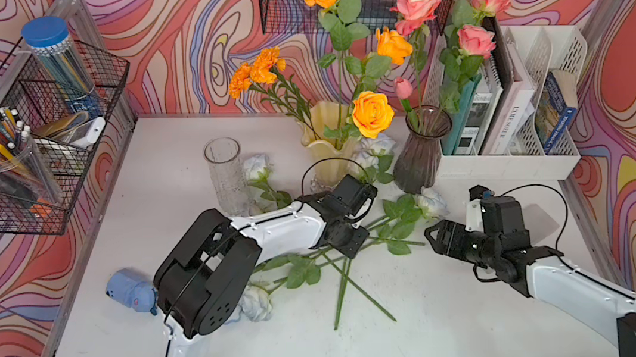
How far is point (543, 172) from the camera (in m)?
1.06
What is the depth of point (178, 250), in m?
0.54
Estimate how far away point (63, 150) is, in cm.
72.3
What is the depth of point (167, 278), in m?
0.53
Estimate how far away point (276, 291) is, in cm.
90.2
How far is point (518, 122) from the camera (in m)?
0.97
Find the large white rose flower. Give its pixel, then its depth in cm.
(398, 214), 100.3 cm
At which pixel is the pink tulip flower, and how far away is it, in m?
(404, 88), 0.852 m
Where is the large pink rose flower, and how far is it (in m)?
(416, 6), 0.759 m
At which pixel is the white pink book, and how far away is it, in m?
(519, 91), 0.884 m
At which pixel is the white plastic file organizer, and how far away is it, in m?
(521, 123), 0.974 m
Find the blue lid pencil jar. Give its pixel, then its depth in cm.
(50, 40), 71.0 cm
